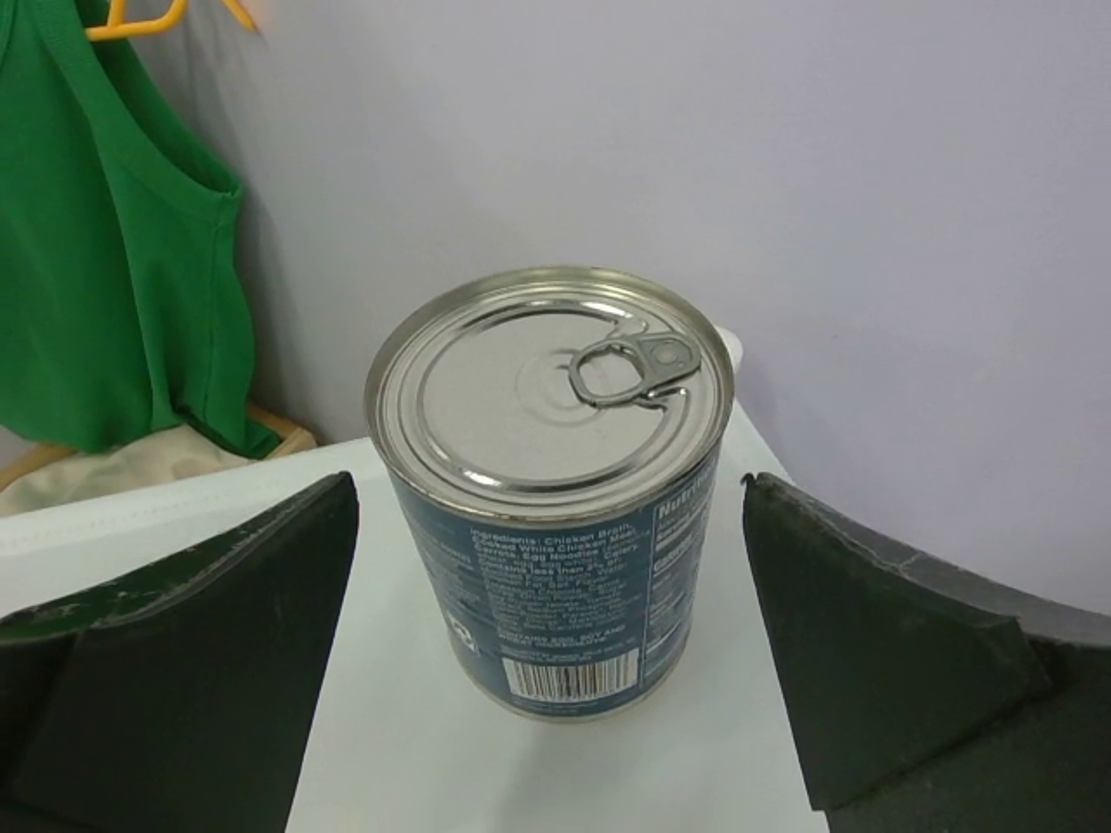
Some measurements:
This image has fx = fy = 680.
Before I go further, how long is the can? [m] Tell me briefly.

In the real world, the longest dimension of the can is about 0.130 metres.

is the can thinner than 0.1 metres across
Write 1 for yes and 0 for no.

1

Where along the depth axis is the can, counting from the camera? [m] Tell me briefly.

The distance from the camera to the can is 0.157 metres.

